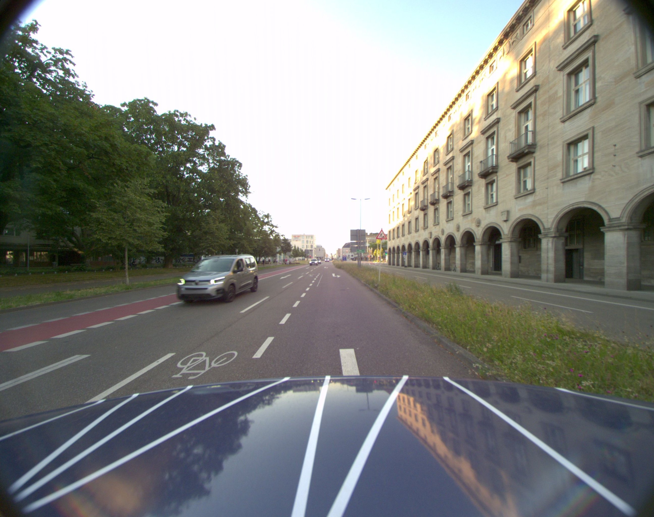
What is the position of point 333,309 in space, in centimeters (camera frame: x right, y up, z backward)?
(17, -159, -756)

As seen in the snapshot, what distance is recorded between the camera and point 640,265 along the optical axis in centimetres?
1343

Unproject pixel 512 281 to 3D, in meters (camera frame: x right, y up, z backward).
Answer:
(13.84, -1.52, -17.27)

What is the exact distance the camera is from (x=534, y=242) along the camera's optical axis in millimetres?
20745

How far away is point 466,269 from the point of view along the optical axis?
25927 mm

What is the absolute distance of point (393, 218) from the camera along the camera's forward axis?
5432 centimetres

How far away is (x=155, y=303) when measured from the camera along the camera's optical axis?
31.3 feet

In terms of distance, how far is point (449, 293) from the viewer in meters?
8.35

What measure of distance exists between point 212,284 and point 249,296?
2801 millimetres

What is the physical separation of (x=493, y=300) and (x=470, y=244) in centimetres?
2358

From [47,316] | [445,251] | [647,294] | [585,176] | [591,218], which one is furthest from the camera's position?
[445,251]

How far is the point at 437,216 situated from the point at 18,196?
120ft

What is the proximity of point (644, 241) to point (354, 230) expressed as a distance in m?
22.0

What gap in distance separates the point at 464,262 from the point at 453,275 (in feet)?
9.55

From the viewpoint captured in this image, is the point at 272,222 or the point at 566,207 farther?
the point at 272,222

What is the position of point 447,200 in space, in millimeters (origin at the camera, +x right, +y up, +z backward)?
(15019, 7650, -28986)

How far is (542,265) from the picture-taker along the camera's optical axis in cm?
1588

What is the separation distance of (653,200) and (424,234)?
23.6 meters

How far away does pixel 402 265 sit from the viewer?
47.9 meters

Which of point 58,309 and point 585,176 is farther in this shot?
point 585,176

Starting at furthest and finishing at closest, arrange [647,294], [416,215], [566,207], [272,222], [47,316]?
[272,222]
[416,215]
[566,207]
[647,294]
[47,316]

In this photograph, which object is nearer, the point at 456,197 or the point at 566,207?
the point at 566,207

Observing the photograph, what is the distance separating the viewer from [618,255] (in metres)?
11.7
